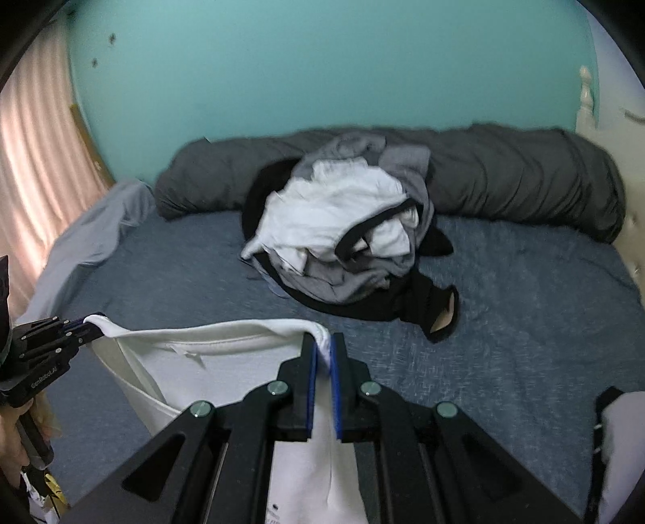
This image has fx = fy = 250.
- Distance of pixel column 298, row 435 from camera < 10 cm?
- yes
- What distance is pixel column 428, row 429 from the camera at? Measure in centimetres. Answer in a sentence.
- The camera is separated from pixel column 428, row 429 by 6.1 cm.
- What's the camera's distance to pixel column 334, row 326? Measure in centimetres. Answer in a sentence.
- Pixel column 334, row 326 is at a depth of 45.1 cm.
- the depth at pixel column 529, row 321? Measure in centimetres. Answer in a sentence.
- The photo places pixel column 529, row 321 at a depth of 35.4 cm.
